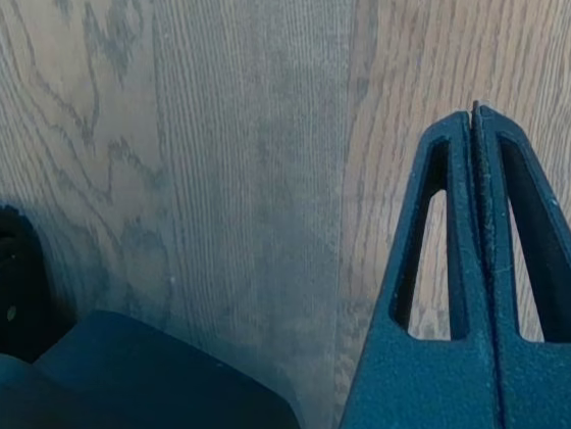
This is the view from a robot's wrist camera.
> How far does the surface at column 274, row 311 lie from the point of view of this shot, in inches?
Approx. 21.1 inches
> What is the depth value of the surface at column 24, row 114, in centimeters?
Approx. 49.6 centimeters
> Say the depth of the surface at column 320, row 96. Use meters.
Approx. 0.434 meters
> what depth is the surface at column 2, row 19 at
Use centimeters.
Approx. 46.1 centimeters
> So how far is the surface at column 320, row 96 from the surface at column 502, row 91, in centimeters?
Approx. 11.9 centimeters
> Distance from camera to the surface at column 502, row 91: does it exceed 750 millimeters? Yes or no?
No
